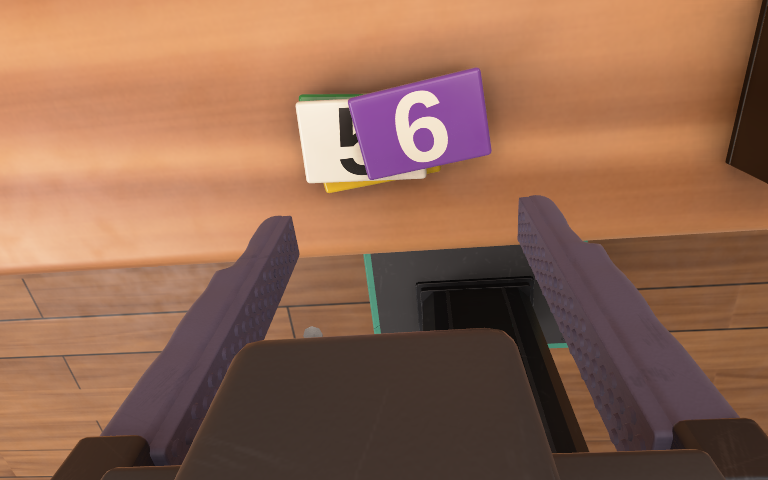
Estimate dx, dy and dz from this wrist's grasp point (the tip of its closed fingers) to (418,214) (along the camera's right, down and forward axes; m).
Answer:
(0.011, -0.009, 0.085)

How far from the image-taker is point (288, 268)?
158 mm

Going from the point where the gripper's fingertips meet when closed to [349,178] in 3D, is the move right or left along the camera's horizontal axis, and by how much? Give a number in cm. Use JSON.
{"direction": "left", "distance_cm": 2.5}

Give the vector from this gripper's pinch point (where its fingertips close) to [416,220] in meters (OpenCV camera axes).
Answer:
(0.011, -0.006, 0.087)

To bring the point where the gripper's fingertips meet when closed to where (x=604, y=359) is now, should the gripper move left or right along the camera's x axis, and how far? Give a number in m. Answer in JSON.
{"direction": "right", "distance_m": 0.036}

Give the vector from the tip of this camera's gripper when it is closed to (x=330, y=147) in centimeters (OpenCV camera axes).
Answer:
(-3.3, -3.9, 5.1)

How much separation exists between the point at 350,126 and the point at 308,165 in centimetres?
2.9

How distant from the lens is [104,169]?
254 mm

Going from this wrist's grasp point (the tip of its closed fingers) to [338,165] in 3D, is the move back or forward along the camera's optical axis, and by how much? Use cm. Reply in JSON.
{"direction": "forward", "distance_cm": 5.5}

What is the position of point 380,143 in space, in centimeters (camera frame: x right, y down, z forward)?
(-0.2, -4.5, 21.4)

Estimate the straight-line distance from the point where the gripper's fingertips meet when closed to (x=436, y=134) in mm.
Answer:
63

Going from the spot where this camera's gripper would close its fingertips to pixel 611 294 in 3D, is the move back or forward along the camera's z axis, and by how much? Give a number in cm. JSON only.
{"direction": "back", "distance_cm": 6.4}

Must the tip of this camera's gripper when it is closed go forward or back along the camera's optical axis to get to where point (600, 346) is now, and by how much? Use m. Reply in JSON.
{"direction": "back", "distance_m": 0.075}

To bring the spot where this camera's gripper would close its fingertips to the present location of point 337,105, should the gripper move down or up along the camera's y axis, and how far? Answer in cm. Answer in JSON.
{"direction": "up", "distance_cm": 5.7}

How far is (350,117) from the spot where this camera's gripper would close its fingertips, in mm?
72

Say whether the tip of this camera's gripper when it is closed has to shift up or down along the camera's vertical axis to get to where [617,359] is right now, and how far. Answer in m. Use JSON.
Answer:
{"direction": "down", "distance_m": 0.028}

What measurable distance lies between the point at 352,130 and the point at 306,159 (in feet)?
0.089

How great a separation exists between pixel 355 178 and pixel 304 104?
42 millimetres

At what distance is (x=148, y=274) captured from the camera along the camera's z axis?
118.0cm

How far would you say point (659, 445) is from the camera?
73 mm
